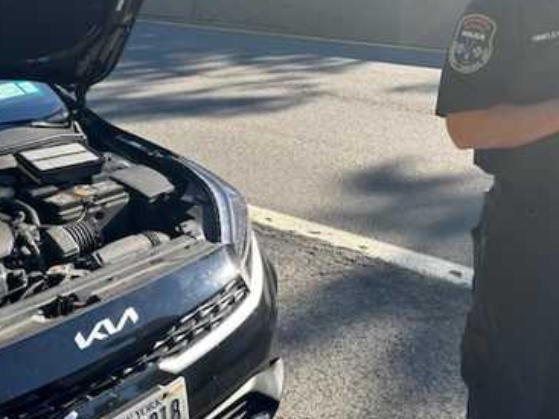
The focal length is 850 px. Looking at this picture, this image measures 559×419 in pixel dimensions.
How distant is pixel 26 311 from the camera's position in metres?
2.19

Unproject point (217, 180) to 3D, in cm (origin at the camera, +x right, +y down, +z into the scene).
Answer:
(-22, -11, 308)

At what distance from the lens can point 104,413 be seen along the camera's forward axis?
206 centimetres

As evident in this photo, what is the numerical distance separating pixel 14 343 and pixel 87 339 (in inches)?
6.5

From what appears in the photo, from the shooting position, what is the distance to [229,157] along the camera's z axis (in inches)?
241

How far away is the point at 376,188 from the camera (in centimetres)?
539

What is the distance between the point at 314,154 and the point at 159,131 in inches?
58.0

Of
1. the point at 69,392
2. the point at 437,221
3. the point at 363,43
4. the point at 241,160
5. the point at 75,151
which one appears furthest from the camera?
the point at 363,43

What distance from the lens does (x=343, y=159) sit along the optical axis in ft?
19.7

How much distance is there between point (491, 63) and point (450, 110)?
0.16m

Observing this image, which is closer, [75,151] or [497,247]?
[497,247]

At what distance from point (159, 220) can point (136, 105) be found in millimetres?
5155

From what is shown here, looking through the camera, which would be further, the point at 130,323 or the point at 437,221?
the point at 437,221

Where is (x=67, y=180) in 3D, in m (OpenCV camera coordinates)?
(-0.72, -0.10, 2.97)

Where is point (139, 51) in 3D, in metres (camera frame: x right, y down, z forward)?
(-1.86, -2.11, 11.34)

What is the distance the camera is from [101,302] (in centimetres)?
221

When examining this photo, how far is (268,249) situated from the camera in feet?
14.7

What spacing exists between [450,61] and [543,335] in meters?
0.74

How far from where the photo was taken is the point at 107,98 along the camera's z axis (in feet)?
27.0

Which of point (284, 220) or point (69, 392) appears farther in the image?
point (284, 220)

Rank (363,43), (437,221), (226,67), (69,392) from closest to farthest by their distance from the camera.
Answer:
(69,392) < (437,221) < (226,67) < (363,43)

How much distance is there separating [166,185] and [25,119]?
2.18 ft

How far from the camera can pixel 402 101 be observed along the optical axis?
25.6 feet
